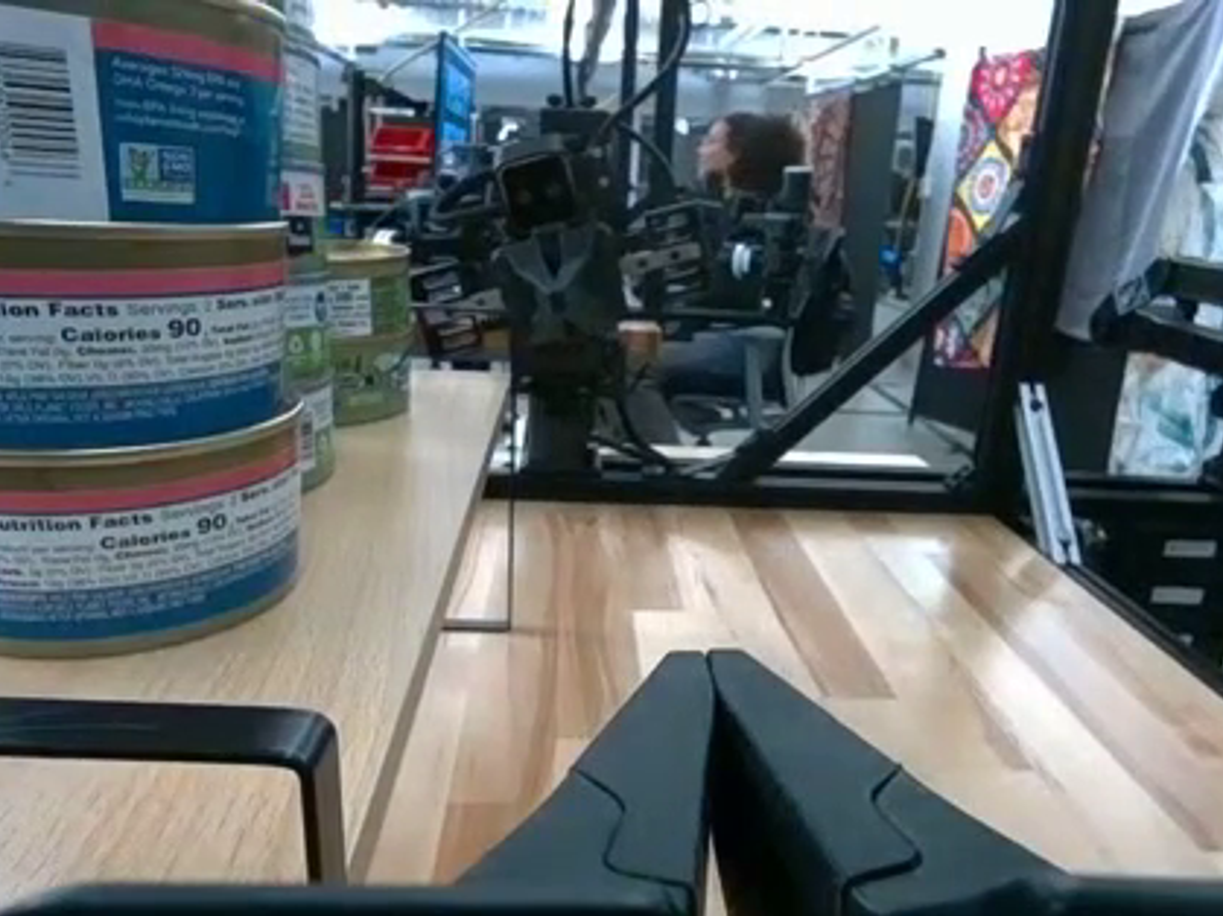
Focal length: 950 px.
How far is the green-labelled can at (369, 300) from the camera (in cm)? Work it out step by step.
Real size ≈ 3.6 cm
Endpoints: (369, 243), (369, 336)
Apparent size = 336 − 243 = 93 px
Distance from the camera = focal length × real size ÷ apparent size = 950 × 3.6 ÷ 93 = 36.8 cm
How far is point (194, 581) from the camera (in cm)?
19.1
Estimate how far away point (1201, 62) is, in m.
3.09
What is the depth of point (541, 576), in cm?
62.2
